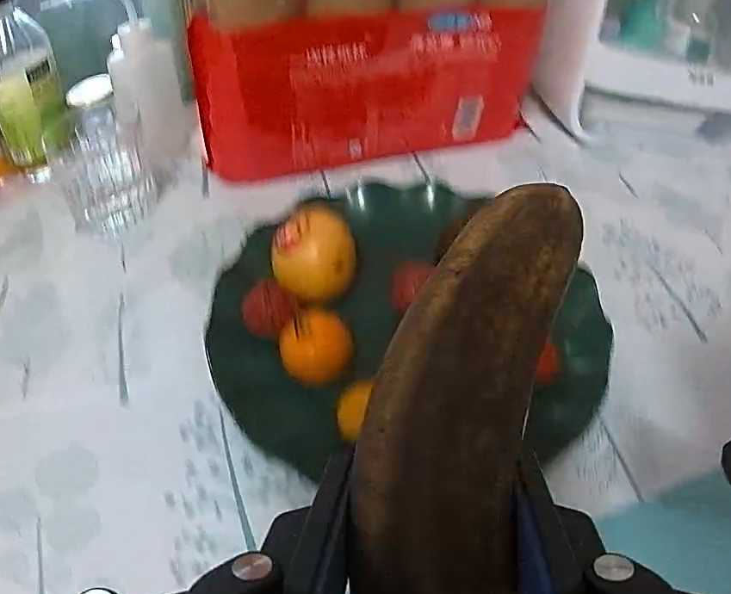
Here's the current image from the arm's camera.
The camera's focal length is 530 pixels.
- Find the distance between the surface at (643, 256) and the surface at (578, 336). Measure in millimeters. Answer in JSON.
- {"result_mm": 129}
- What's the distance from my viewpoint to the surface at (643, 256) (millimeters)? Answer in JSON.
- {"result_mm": 377}
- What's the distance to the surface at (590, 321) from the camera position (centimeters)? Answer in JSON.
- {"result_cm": 30.6}
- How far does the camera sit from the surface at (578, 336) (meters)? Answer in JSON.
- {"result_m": 0.303}
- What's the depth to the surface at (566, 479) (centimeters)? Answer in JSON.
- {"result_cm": 26.1}
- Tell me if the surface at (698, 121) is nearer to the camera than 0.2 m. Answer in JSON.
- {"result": false}
